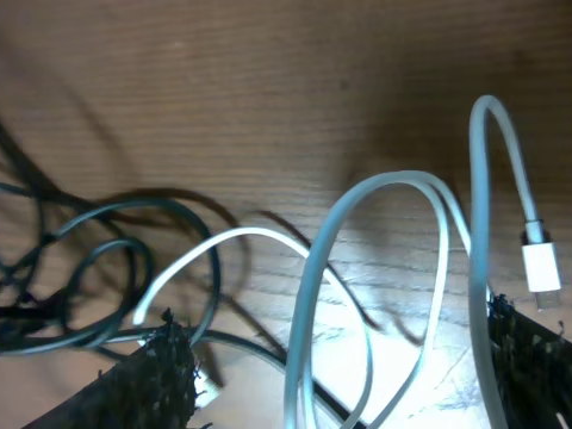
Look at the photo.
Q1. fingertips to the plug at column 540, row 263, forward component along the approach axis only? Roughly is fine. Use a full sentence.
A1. Depth-wise, along the approach, the plug at column 540, row 263 lies in front of the fingers by 2 in.

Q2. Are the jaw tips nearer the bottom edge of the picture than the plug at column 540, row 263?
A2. Yes.

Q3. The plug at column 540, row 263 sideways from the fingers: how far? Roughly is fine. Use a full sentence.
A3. The side offset from the fingertips to the plug at column 540, row 263 works out to 3 in to the right.

